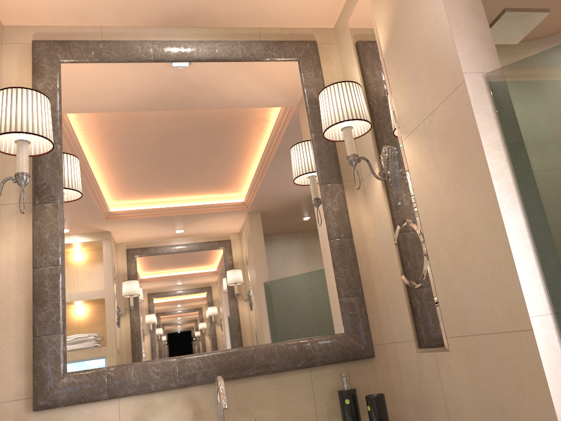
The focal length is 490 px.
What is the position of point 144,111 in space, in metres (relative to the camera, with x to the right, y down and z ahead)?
(-0.51, -0.38, 1.84)

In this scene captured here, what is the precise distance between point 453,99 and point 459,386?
82 centimetres

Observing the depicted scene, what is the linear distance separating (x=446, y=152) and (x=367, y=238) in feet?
1.96

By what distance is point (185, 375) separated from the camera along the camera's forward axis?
5.19ft

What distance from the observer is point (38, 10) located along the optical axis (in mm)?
1803

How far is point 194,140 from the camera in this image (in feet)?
6.07

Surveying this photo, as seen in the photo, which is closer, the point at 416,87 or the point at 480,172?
the point at 480,172

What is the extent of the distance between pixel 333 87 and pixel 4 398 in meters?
1.45

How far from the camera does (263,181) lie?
6.09 ft

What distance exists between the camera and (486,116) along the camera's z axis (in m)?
1.25

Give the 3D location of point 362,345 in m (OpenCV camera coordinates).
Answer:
(0.29, 0.48, 1.72)

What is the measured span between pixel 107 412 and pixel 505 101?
3722mm

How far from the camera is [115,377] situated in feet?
5.05

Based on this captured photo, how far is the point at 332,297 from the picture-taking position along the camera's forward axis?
1.77 metres

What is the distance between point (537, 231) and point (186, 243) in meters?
2.97

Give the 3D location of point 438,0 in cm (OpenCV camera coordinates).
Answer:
(44, -59, 136)

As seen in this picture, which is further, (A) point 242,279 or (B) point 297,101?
(B) point 297,101

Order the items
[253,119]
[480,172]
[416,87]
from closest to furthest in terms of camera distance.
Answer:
[480,172], [416,87], [253,119]

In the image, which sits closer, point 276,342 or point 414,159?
point 414,159

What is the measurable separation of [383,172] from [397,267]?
34cm

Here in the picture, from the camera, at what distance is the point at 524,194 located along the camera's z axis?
375 centimetres

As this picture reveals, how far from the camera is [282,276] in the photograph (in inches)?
69.4

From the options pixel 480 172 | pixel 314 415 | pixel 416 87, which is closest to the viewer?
pixel 480 172
